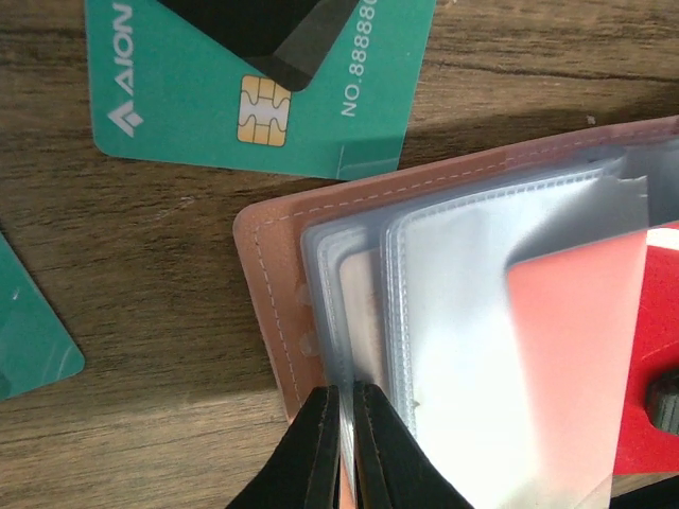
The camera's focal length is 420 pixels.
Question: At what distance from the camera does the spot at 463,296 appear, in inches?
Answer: approximately 3.4 inches

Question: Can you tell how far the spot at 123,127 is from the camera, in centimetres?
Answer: approximately 6.7 centimetres

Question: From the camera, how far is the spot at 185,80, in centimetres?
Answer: approximately 6.6 centimetres

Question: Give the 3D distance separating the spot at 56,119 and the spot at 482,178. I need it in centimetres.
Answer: approximately 7.8 centimetres

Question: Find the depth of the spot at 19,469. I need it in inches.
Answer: approximately 3.5 inches

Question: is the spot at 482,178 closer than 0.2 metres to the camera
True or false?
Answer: true

